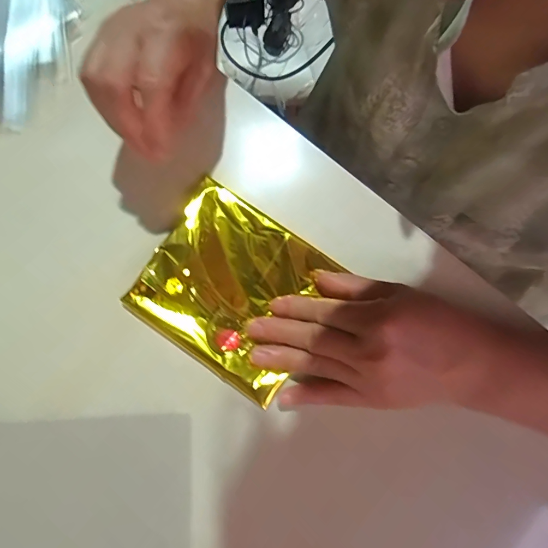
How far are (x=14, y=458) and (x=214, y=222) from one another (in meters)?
0.217

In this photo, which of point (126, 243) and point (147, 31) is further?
point (126, 243)

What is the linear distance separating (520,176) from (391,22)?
0.128 m

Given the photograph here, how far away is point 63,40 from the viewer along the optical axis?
333 millimetres

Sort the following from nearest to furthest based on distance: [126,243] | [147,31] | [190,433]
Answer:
[147,31]
[190,433]
[126,243]

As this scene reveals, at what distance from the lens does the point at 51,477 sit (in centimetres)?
27.4

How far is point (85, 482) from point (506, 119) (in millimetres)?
359

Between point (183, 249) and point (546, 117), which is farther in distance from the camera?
point (183, 249)

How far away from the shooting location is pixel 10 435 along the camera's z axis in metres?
0.276

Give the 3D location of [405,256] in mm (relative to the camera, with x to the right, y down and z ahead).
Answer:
(99, -13, 298)

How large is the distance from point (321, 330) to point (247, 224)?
10.0cm

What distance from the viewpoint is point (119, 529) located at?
0.262 meters

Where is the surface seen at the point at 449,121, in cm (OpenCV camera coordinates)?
(11.7, -10.2, 26.2)

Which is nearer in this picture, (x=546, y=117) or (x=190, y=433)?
(x=546, y=117)

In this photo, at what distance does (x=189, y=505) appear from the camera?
26.1 cm

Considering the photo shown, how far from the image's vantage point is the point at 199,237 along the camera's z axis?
0.959 ft

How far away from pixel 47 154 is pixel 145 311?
0.519 feet

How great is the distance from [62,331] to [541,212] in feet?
1.096

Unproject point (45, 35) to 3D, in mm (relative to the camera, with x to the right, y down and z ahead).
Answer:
(-192, -201, 331)

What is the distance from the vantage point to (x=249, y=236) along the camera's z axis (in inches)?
11.61

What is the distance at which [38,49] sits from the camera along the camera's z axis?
0.329 metres

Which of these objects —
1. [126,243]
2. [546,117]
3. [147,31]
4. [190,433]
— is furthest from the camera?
[126,243]

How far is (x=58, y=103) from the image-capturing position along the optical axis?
1.085 ft
